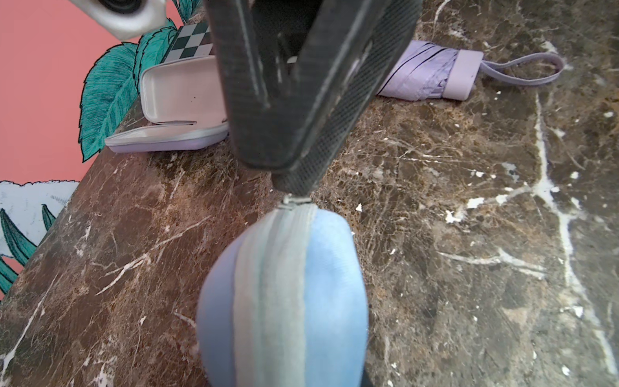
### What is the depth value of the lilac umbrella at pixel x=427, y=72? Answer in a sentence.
It's 29.5 centimetres away.

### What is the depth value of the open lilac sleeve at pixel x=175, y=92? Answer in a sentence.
It's 40.7 centimetres away.

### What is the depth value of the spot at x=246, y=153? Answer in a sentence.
It's 6.4 centimetres away.

